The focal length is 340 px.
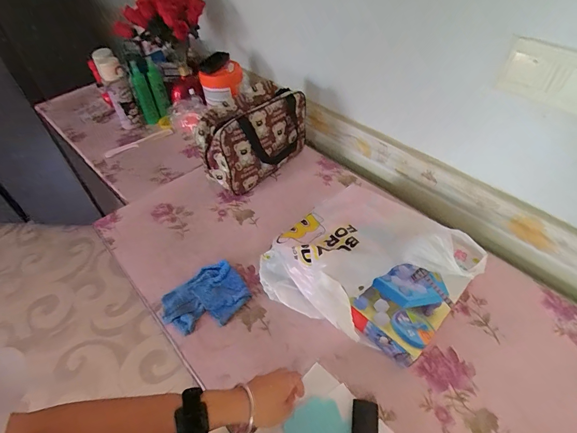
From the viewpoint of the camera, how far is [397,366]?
0.57 m

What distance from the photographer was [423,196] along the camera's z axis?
844 mm

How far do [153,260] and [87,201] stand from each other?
1.34m

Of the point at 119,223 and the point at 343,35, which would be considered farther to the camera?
the point at 343,35

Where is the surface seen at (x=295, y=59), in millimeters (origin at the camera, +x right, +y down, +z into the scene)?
(26, -591, 1292)

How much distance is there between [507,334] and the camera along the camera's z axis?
2.013 ft

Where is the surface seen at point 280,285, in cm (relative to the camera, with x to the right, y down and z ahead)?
(-1.5, 13.5, 67.0)

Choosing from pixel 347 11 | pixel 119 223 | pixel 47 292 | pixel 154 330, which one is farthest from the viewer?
pixel 47 292

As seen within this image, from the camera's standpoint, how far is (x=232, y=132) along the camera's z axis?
765mm

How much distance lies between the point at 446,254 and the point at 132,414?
52.3cm

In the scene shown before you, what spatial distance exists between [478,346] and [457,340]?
34mm

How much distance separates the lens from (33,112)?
4.406 feet

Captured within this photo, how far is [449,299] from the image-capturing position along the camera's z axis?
1.955 ft

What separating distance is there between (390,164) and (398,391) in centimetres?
51.6

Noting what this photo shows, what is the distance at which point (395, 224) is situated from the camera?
65.2cm

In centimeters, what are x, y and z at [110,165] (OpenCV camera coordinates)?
(-51.9, -14.9, 100.4)

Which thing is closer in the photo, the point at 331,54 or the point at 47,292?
the point at 331,54

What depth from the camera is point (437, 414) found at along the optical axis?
1.738ft

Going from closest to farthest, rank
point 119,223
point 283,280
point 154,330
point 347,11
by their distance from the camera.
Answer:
point 283,280 → point 119,223 → point 347,11 → point 154,330

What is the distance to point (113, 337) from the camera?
1491mm

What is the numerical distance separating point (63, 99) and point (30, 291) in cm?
98.5

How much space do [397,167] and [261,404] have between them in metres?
0.61

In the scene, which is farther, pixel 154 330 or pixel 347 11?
pixel 154 330
